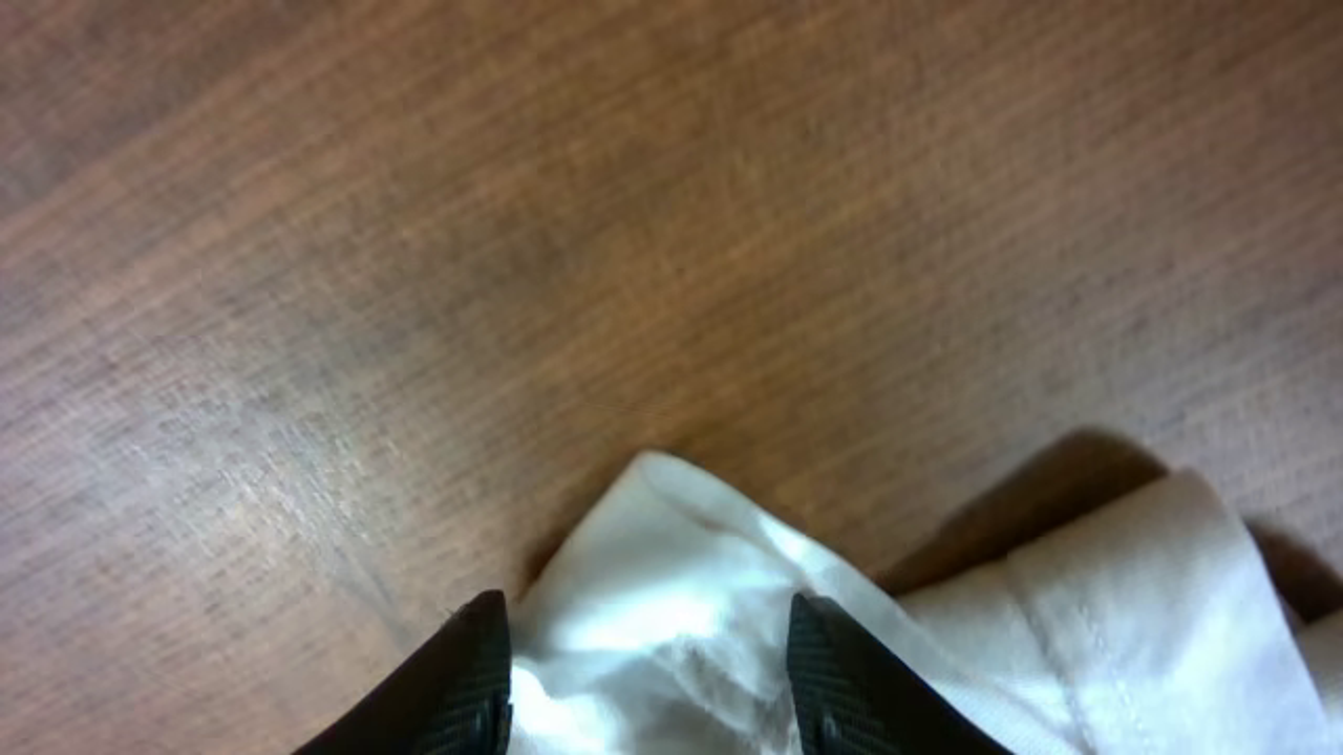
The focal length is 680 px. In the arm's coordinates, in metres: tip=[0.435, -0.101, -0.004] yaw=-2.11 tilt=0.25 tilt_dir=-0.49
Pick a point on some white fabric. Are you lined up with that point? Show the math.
White fabric: at (1102, 646)
Going straight down, the gripper lands at: (664, 614)
Offset right in the picture ≈ 0.059 m
Offset up in the picture ≈ -0.002 m
Picture right, in the arm's axes = (cos(yaw), sin(yaw)) = (cos(-2.11), sin(-2.11)) = (-0.513, -0.858)
Picture up, in the arm's axes = (-sin(yaw), cos(yaw)) = (0.858, -0.513)
Move = offset right × picture right + offset up × picture up = 0.059 × (-0.513, -0.858) + (-0.002) × (0.858, -0.513) = (-0.032, -0.050) m
Goal = tip + move = (0.435, -0.101) + (-0.032, -0.050) = (0.403, -0.151) m
Length of the move = √((-0.032)² + (-0.050)²) = 0.059 m
Lined up (within 0.02 m)? 0.059 ≥ 0.02, so no
